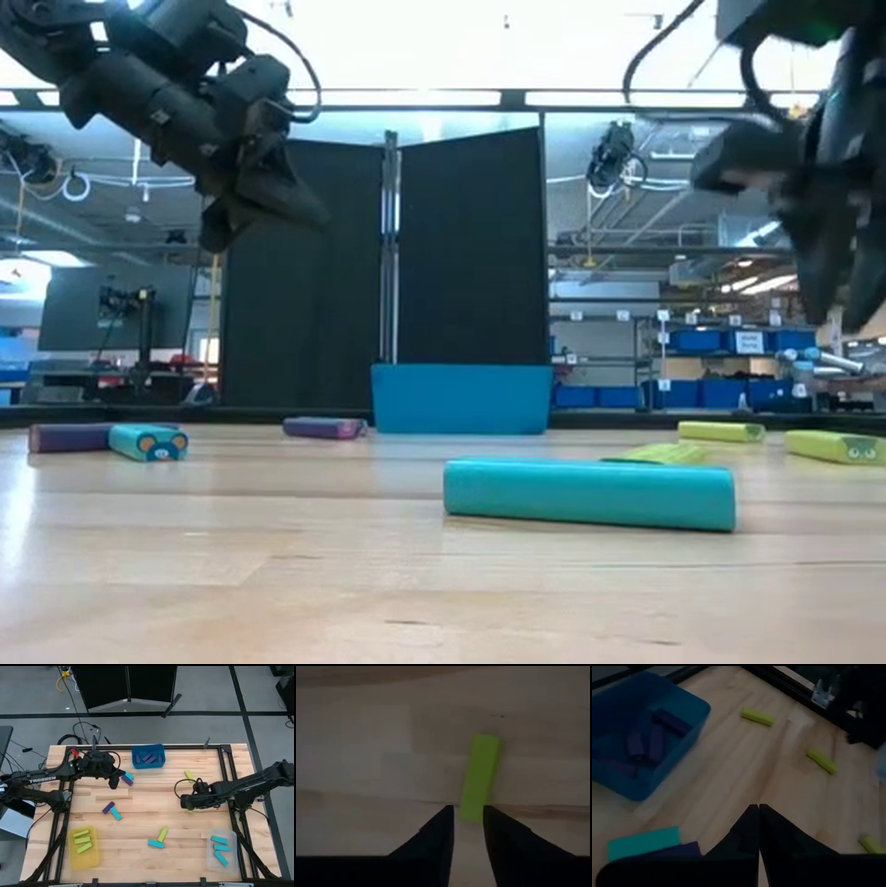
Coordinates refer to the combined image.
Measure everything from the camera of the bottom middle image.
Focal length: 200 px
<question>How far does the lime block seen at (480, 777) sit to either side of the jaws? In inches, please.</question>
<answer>0.6 in to the right</answer>
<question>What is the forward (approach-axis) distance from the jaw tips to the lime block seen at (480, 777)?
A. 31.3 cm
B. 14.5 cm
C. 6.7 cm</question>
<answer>C.</answer>
